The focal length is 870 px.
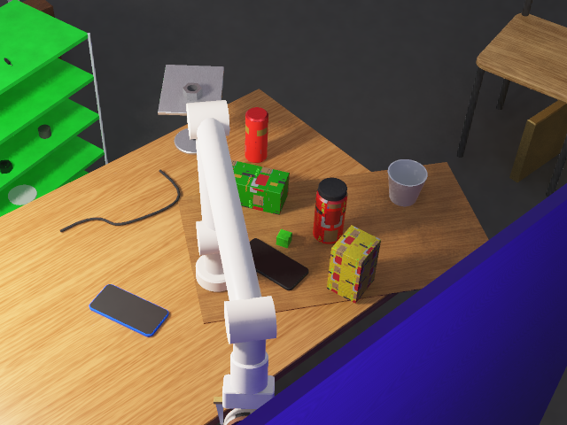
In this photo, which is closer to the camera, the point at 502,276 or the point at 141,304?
the point at 502,276

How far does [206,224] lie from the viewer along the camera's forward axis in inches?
67.46

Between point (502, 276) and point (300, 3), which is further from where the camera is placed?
point (300, 3)

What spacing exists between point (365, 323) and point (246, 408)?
146.5cm

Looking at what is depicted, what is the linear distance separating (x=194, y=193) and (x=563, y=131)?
191.5 centimetres

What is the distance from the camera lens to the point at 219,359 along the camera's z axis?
1.687 metres

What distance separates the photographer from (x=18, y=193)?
2764mm

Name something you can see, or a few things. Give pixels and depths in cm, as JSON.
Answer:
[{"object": "box", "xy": [353, 264], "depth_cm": 172.1}, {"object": "nut", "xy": [192, 91], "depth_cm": 197.6}]

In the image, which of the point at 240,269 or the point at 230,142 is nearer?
the point at 240,269

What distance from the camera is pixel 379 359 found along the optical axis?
108.1cm

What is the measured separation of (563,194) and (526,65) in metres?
2.031

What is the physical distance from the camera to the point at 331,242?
189.7cm

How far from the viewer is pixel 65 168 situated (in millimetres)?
2860

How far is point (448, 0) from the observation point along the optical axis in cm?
429.7

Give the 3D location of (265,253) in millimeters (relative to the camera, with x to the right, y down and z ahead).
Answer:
(-39, 88, 1870)

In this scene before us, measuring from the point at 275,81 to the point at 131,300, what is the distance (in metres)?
2.160

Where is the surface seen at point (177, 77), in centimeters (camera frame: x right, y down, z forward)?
(-24.8, -31.7, 204.5)

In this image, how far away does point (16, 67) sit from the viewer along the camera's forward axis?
2467 mm
